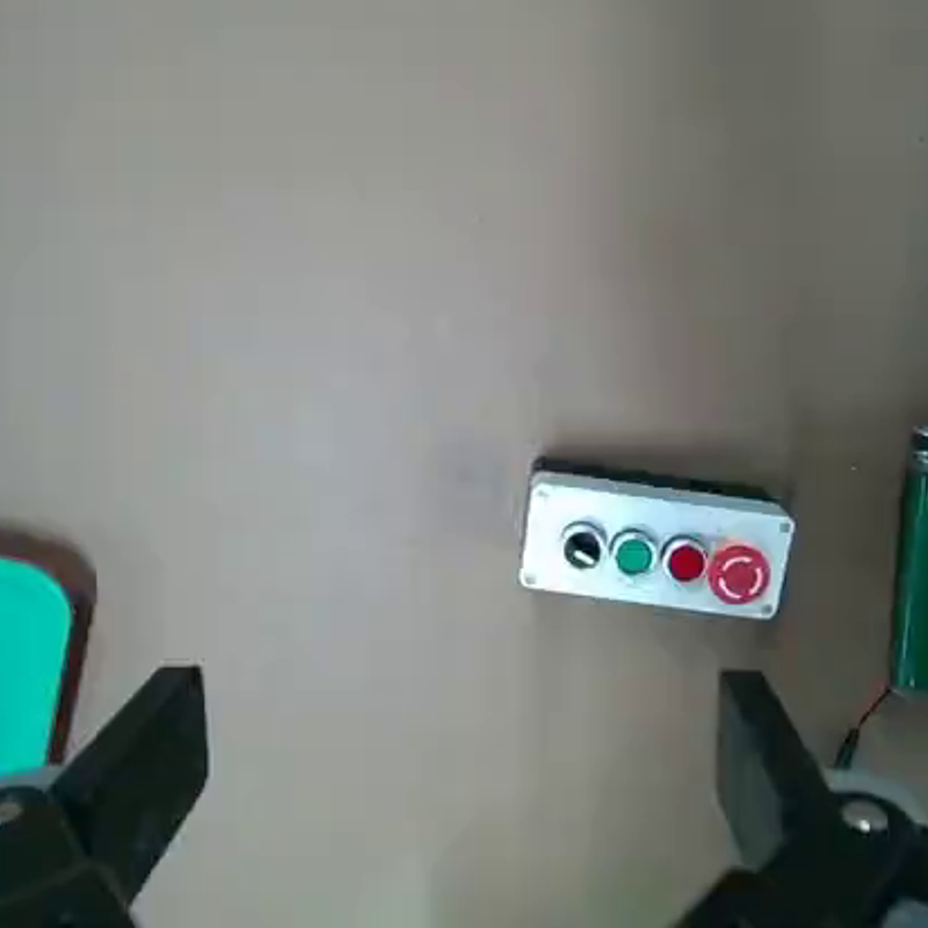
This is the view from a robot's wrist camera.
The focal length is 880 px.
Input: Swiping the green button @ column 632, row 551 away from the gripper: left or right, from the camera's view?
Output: Right
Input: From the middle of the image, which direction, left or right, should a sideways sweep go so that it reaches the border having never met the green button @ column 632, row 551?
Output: Left
